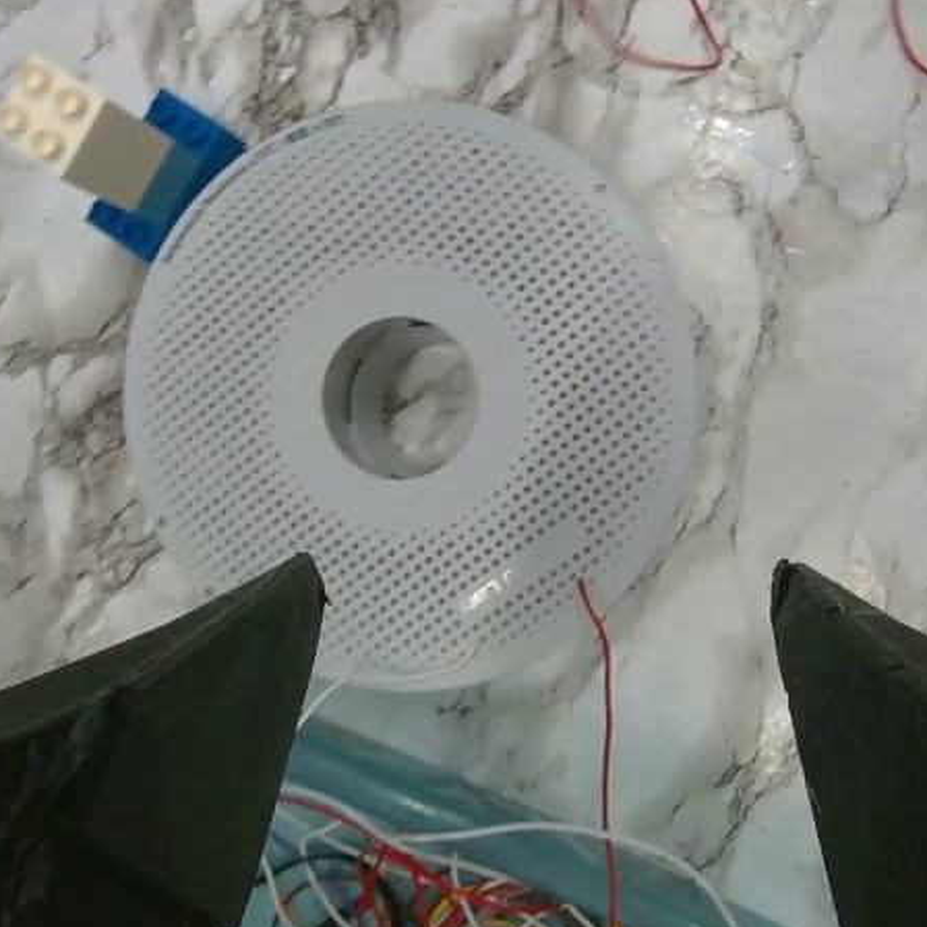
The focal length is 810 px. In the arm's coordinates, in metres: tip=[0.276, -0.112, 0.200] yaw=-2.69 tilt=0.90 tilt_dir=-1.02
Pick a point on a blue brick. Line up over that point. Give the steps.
Blue brick: pixel (207, 147)
Going straight down, the gripper lands at: (605, 546)
Offset right in the picture ≈ -0.166 m
Offset up in the picture ≈ 0.158 m
Picture right, in the arm's axes = (cos(yaw), sin(yaw)) = (cos(-2.69), sin(-2.69)) = (-0.900, -0.436)
Picture up, in the arm's axes = (-sin(yaw), cos(yaw)) = (0.436, -0.900)
Move = offset right · picture right + offset up · picture up = -0.166 · (-0.900, -0.436) + 0.158 · (0.436, -0.900) = (0.218, -0.070) m
Goal = tip + move = (0.276, -0.112) + (0.218, -0.070) = (0.494, -0.182) m
Distance to move = √(0.218² + (-0.070)²) = 0.229 m
Already lined up (within 0.02 m)? 0.229 ≥ 0.02, so no
